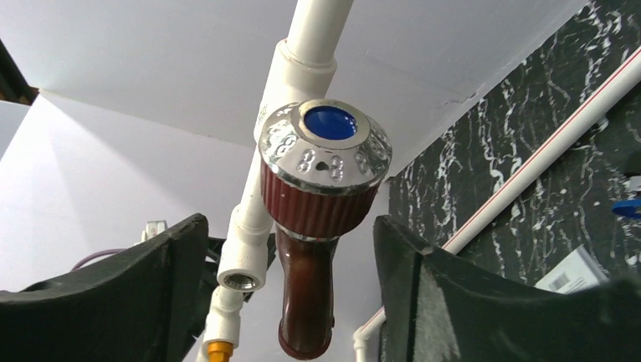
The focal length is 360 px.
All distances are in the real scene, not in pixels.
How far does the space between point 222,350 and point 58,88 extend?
0.854 m

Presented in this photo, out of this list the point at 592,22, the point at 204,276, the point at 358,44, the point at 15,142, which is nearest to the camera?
the point at 204,276

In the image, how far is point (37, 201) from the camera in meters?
0.800

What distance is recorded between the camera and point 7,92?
2.435m

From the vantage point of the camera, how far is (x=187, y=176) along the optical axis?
2.971 feet

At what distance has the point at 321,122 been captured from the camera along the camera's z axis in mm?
99

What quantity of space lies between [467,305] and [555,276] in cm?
46.2

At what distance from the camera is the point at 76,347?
63 mm

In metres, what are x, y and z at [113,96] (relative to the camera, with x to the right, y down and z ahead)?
(-0.514, -0.210, 0.876)

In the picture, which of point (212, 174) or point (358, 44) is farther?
point (212, 174)

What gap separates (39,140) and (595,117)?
1089mm

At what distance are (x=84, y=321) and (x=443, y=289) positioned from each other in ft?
0.232

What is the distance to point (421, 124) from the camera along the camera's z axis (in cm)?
81.8

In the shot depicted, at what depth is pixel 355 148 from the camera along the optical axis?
0.096 metres

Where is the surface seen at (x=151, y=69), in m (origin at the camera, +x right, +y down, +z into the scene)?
(-0.372, -0.244, 0.778)

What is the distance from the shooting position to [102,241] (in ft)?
2.639

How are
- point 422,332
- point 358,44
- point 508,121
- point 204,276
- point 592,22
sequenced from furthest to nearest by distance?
point 358,44 > point 508,121 > point 592,22 > point 204,276 > point 422,332

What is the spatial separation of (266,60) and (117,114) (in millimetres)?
474

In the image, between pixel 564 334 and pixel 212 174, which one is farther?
pixel 212 174

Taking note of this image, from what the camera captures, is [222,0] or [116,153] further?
[116,153]

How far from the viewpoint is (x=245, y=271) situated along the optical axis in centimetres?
26.9

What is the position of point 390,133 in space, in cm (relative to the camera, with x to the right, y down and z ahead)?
(16.4, -11.3, 86.3)

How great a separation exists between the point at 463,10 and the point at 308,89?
1.647 ft
